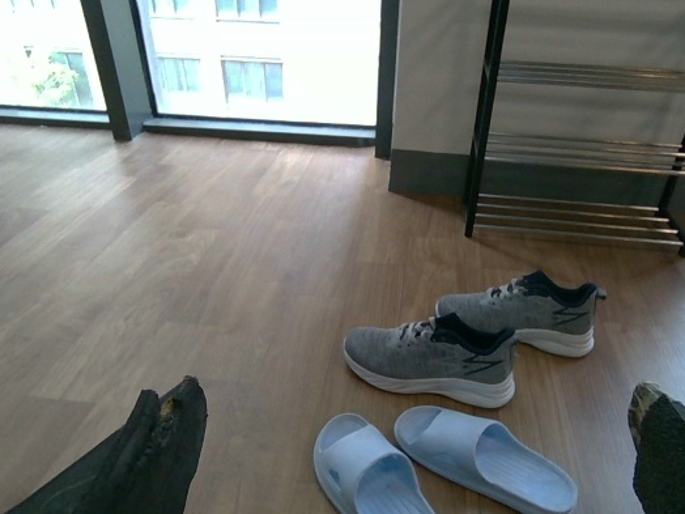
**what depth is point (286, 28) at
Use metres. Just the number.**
1.857

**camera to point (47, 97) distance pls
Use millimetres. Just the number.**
2058

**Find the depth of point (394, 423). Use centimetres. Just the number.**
70.7

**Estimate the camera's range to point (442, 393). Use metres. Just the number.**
0.745

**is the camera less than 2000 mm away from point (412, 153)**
yes

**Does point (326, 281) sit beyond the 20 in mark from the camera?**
yes

